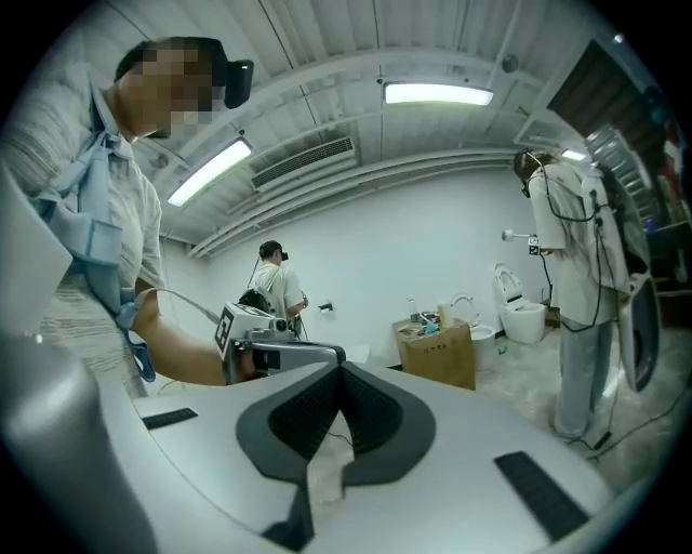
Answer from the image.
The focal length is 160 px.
Q1. Tell me how far into the scene the point at (215,243) sits, measured from the camera.
A1. 2.32 m

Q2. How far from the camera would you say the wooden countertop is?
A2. wooden countertop not found

